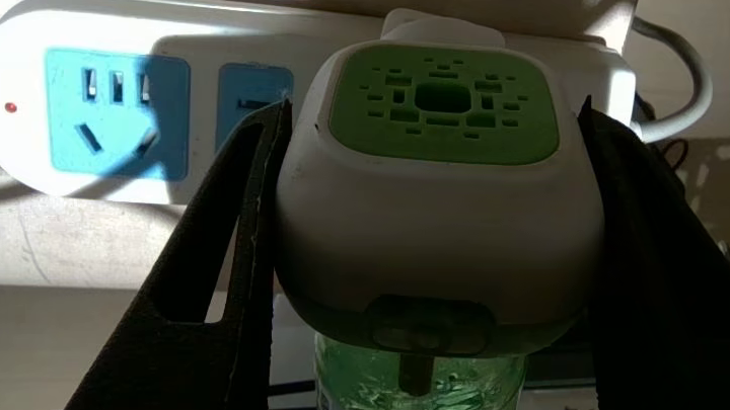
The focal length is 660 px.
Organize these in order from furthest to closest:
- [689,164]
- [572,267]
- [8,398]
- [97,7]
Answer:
1. [8,398]
2. [689,164]
3. [97,7]
4. [572,267]

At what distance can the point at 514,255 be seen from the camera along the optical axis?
0.099 meters

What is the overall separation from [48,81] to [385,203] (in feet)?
0.415

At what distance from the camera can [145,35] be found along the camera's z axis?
17.5cm

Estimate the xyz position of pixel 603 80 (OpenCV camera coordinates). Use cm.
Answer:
(6.8, -3.6, 18.4)

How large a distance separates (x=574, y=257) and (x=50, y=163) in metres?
0.156

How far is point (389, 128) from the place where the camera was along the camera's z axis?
0.349 feet

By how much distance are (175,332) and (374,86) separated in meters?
0.053

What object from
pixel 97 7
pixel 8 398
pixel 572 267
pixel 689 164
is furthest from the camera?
pixel 8 398

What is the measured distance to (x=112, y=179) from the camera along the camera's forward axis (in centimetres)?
19.6

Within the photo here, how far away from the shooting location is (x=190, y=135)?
0.617 feet

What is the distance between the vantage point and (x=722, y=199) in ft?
3.826

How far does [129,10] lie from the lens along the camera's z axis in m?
0.174

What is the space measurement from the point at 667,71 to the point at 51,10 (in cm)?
105.3

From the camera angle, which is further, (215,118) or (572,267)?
(215,118)

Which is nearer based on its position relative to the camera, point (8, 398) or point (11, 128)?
point (11, 128)

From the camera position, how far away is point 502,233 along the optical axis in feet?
0.322

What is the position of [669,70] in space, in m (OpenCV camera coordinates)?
(0.490, -0.217, 1.036)

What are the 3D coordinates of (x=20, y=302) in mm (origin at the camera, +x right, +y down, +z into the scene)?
(-601, 168, 1179)

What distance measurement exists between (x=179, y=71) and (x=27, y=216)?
7.9cm

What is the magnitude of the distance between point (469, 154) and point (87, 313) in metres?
1.233

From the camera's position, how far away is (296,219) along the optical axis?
103mm

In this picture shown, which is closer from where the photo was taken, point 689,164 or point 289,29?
point 289,29
